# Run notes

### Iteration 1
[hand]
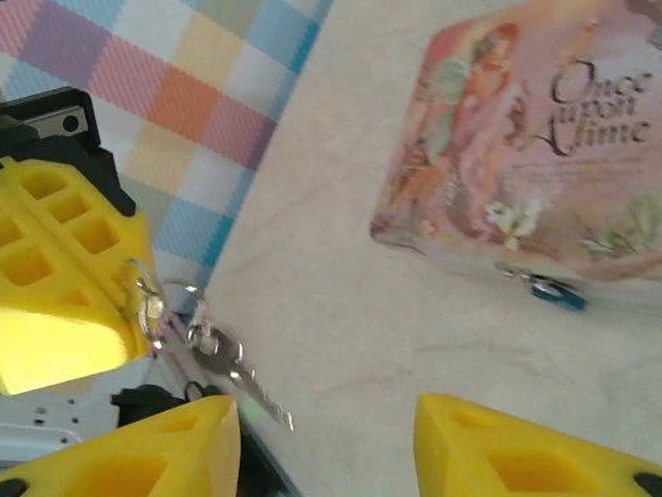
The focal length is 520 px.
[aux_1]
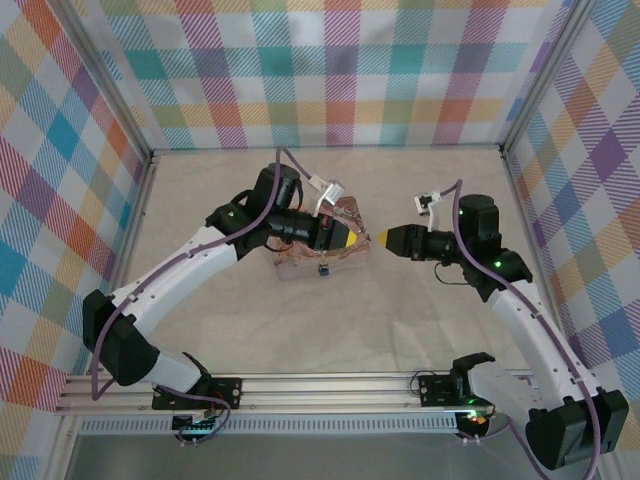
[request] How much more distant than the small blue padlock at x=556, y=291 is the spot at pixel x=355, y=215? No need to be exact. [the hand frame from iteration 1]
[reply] 25 cm
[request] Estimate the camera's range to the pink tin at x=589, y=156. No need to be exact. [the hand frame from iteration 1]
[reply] 28 cm

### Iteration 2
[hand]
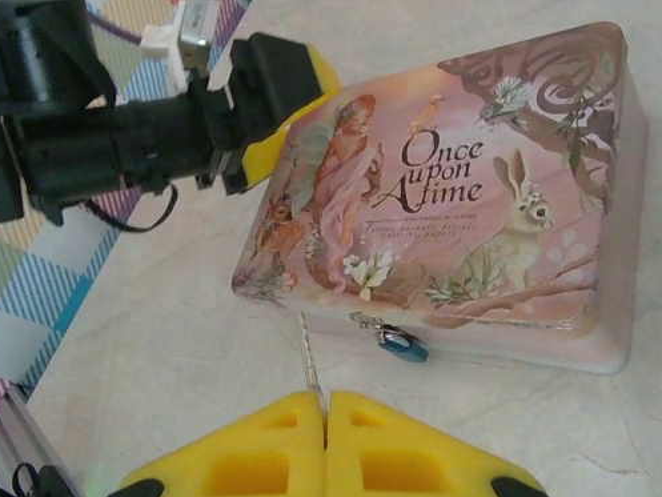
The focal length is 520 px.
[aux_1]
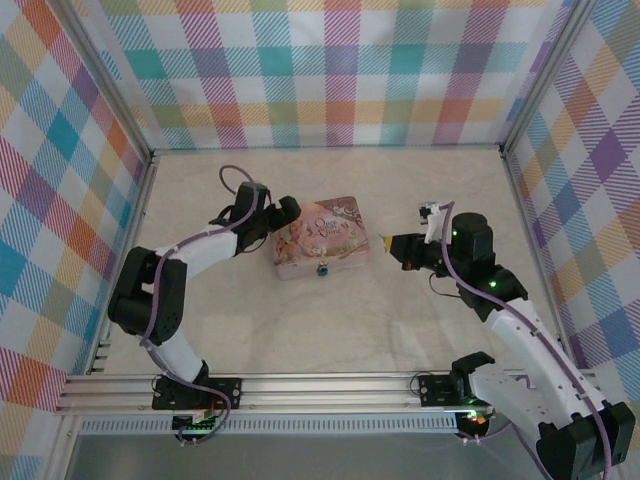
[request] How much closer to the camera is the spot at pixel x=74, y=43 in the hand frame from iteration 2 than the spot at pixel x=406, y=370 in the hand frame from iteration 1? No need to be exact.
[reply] 16 cm
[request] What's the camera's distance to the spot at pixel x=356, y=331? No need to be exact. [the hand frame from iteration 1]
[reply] 50 cm
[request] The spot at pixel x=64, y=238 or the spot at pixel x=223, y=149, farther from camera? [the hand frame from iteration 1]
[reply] The spot at pixel x=223, y=149
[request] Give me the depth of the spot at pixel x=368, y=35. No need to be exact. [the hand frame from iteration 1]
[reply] 66 cm
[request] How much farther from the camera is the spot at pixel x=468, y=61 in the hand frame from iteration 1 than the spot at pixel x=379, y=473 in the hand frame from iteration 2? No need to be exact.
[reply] 29 cm
